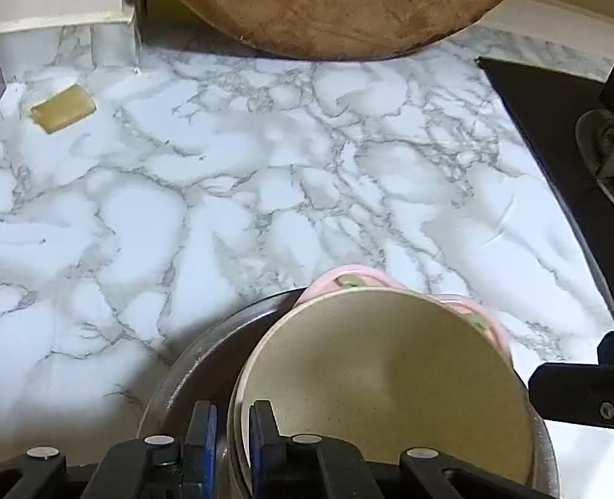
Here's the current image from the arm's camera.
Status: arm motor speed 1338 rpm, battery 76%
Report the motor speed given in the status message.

1338 rpm

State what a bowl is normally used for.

Holding food

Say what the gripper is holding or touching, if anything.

Fingers straddle a bowl's rim; contact unclear

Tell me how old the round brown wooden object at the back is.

Can't tell from the photo

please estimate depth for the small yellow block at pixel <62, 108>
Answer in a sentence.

The small yellow block at pixel <62, 108> lies at roughly 0.382m from the camera.

